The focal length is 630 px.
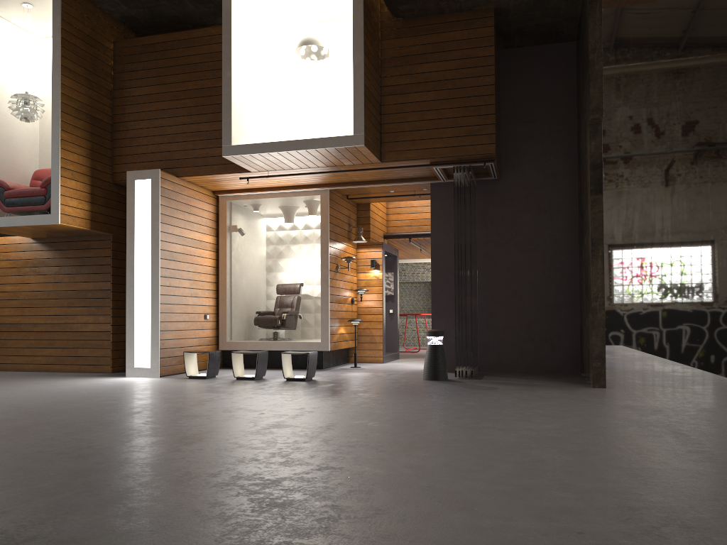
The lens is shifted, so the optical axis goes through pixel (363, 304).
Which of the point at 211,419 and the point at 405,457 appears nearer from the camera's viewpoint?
the point at 405,457

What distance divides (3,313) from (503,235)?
8.36 meters

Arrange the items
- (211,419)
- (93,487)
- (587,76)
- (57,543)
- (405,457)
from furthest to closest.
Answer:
(587,76), (211,419), (405,457), (93,487), (57,543)

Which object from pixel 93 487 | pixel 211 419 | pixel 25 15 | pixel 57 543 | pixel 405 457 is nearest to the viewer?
pixel 57 543

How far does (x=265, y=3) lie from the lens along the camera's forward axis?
9518mm

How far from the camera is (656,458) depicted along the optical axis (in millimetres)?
3754

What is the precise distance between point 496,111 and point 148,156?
5.40 meters

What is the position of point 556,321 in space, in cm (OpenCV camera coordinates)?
(295, 27, 959)

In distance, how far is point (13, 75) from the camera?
10028mm

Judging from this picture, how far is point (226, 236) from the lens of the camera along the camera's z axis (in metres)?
10.9

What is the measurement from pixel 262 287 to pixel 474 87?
5.77 metres

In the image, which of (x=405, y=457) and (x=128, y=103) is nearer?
(x=405, y=457)

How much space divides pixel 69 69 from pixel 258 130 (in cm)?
287

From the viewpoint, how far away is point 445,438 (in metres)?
4.39

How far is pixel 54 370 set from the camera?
10294 millimetres

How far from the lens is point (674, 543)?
2.33m

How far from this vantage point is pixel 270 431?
15.4ft

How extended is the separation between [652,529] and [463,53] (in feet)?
24.7

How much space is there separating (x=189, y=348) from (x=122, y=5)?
546 centimetres

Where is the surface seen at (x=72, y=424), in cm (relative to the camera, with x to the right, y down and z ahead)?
(-235, 98, 508)

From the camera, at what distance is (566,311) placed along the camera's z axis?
376 inches

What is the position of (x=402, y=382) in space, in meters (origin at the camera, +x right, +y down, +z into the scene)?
(0.53, 1.04, 8.38)

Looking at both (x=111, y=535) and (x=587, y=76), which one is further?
(x=587, y=76)
